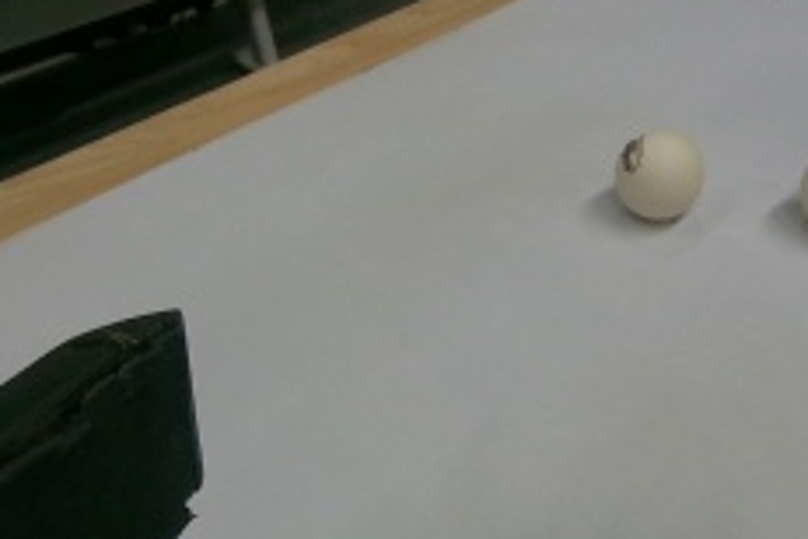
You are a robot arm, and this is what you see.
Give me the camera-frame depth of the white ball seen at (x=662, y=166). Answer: 13.0in
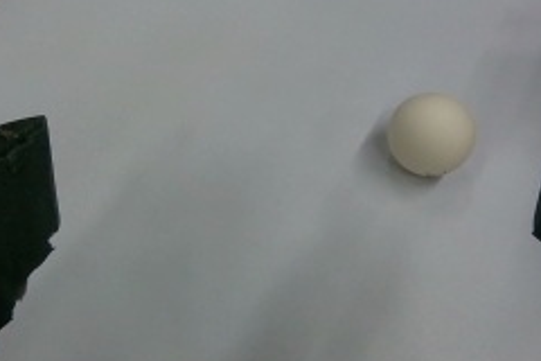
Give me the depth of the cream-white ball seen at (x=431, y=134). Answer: 8.6in
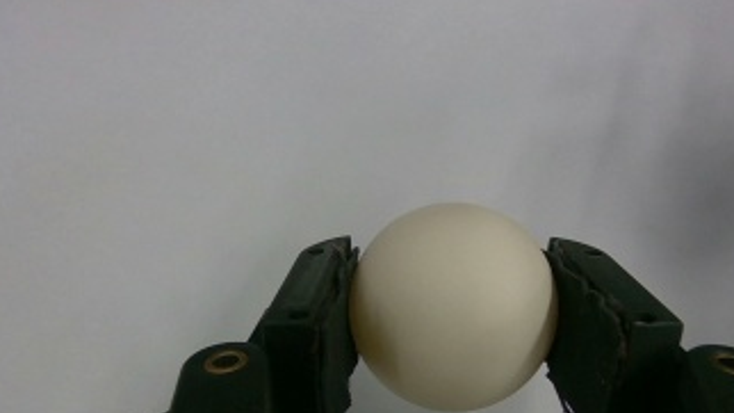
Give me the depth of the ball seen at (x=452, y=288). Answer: 2.8in
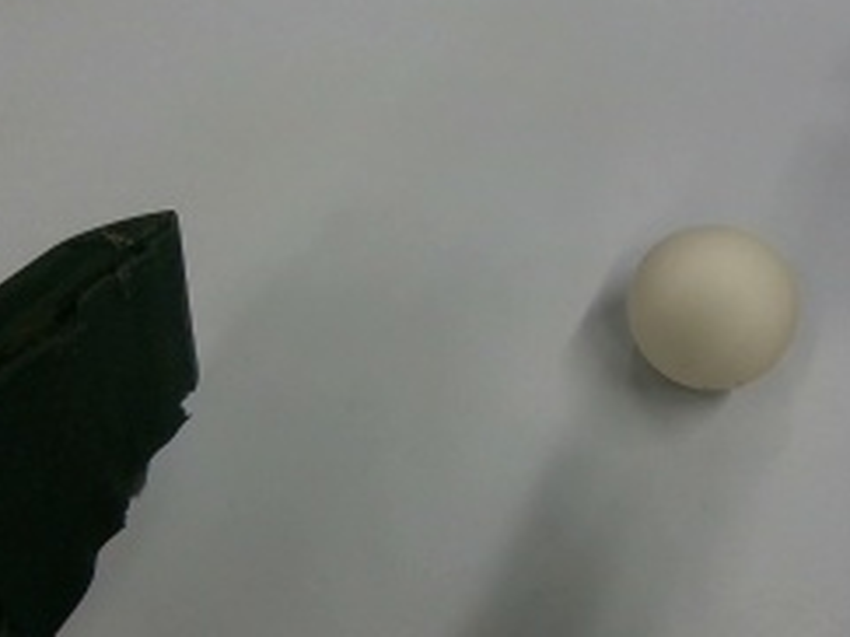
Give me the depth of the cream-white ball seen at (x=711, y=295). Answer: 6.6in
